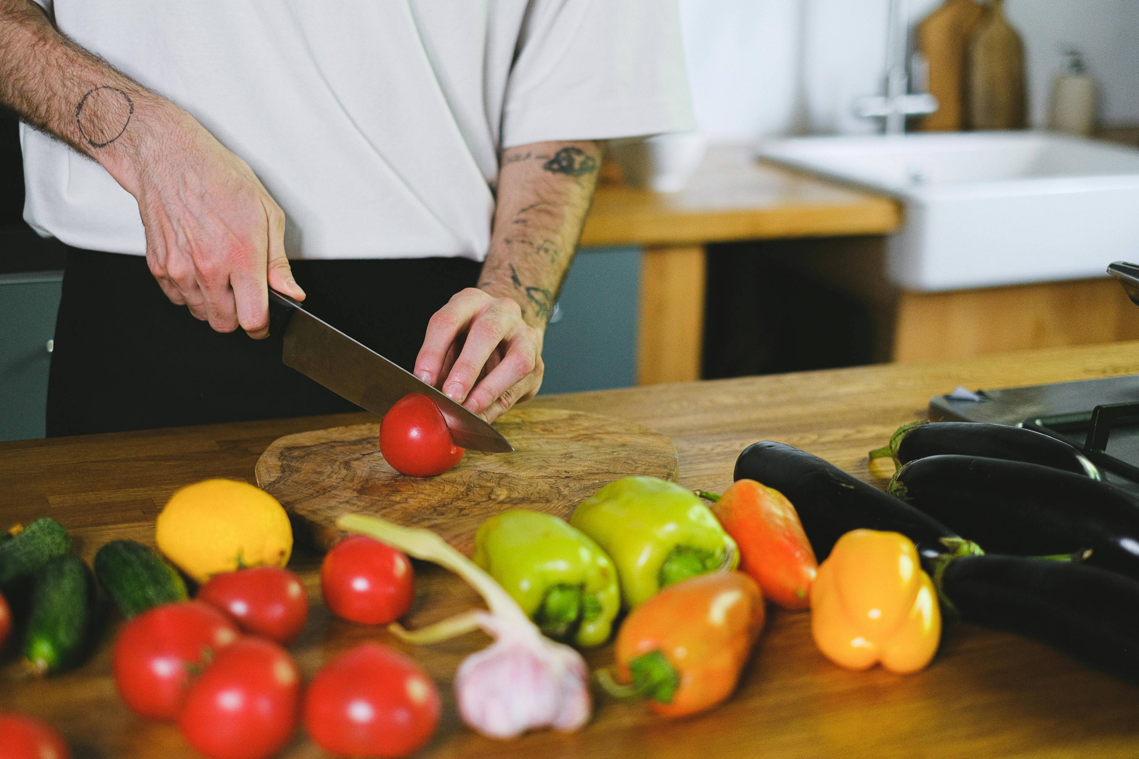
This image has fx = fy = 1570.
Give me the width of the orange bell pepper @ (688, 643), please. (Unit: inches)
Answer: 2.7 inches.
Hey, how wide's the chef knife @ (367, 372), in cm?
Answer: 4.0 centimeters.
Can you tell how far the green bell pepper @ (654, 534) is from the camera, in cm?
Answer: 92.5 centimeters.
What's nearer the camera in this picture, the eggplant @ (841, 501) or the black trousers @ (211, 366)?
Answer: The eggplant.
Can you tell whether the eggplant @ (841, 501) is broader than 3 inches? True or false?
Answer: False.
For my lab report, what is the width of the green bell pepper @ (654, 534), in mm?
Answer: 79 millimeters.
